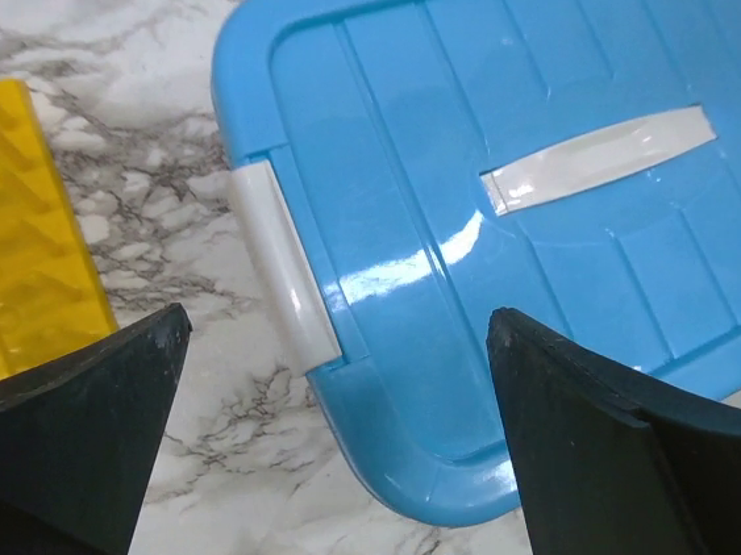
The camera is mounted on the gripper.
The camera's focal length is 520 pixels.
Query: Which half of the photo should I crop off to remove the part of the yellow holed tube rack located at (20, 292), left or right?
Result: left
Query: If I push the yellow holed tube rack located at (20, 292) from its left side, will it move away from the centre or toward the centre of the photo?
Result: toward the centre
